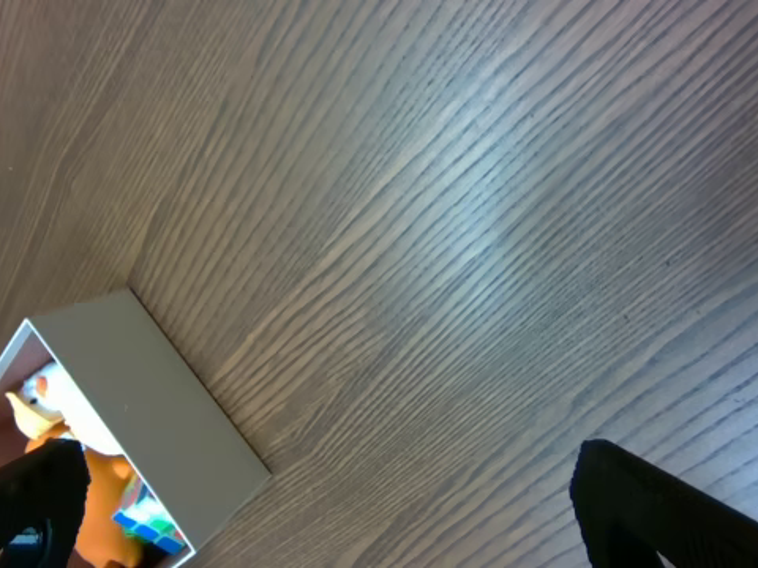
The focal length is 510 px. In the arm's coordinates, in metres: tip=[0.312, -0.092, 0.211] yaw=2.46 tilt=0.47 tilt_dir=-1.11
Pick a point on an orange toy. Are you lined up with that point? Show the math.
Orange toy: at (103, 545)
Where the gripper would land: (488, 261)
Offset right in the image ≈ -0.272 m
Offset up in the image ≈ -0.249 m
Image right, in the arm's axes = (cos(yaw), sin(yaw)) = (cos(2.46), sin(2.46)) = (-0.777, 0.630)
Image up, in the arm's axes = (-sin(yaw), cos(yaw)) = (-0.630, -0.777)
Move = offset right × image right + offset up × image up = -0.272 × (-0.777, 0.630) + (-0.249) × (-0.630, -0.777) = (0.368, 0.022) m
New position = tip + move = (0.312, -0.092) + (0.368, 0.022) = (0.680, -0.070) m
Length of the move = √(0.368² + 0.022²) = 0.369 m
Lined up (within 0.02 m)? 0.369 ≥ 0.02, so no
